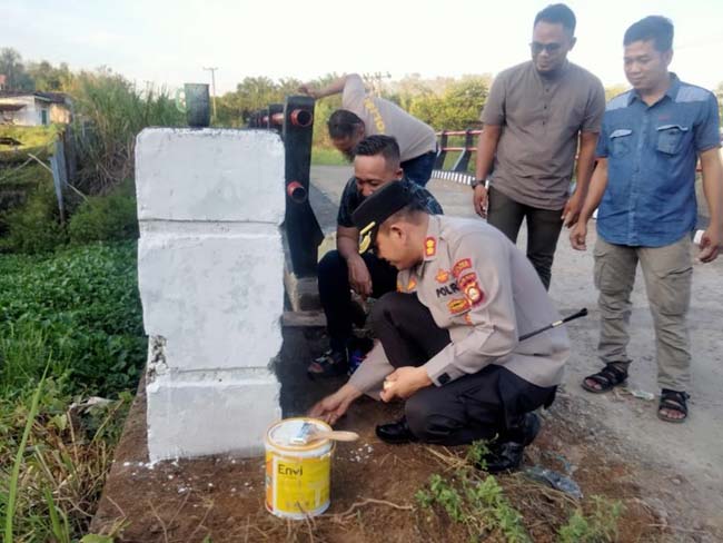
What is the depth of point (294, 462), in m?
1.835
